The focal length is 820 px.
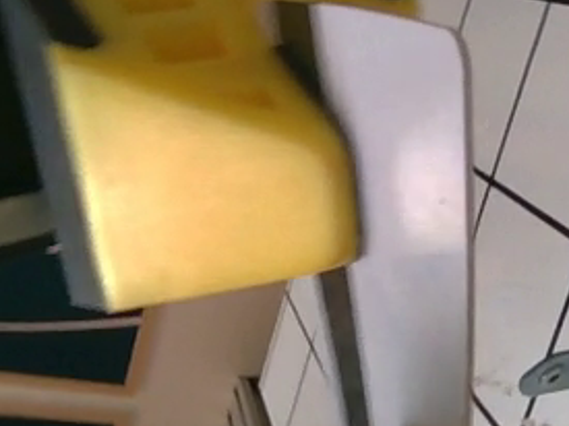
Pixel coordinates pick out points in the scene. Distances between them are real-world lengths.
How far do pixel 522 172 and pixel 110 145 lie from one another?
1.084 feet

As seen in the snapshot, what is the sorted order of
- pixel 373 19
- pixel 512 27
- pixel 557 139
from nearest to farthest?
pixel 373 19
pixel 557 139
pixel 512 27

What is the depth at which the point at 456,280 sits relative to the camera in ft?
0.250

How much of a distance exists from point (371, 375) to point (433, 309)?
0.80 inches

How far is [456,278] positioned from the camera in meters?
0.076

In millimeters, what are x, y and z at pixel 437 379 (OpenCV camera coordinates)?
(16, 17, 83)

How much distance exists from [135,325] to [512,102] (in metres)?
0.519

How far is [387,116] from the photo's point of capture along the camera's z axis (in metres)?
0.080

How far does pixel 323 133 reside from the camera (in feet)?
0.294

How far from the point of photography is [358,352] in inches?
3.98

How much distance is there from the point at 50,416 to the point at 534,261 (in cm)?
61.2

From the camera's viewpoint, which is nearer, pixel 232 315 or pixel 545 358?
pixel 545 358

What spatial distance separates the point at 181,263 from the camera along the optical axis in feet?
0.328

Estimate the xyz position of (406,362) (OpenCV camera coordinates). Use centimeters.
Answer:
(1.4, 1.6, 8.9)

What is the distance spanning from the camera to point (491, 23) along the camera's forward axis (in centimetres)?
46.0

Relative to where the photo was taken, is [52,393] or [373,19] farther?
[52,393]

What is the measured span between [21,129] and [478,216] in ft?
1.036

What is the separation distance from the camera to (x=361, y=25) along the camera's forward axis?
80 millimetres

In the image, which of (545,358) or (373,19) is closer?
(373,19)

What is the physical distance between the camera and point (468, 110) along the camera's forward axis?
6.8 cm

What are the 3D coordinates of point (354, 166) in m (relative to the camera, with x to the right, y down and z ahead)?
(0.008, -0.005, 0.090)

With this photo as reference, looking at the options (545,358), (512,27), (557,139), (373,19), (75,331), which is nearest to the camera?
(373,19)

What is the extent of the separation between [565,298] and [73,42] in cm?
29.0
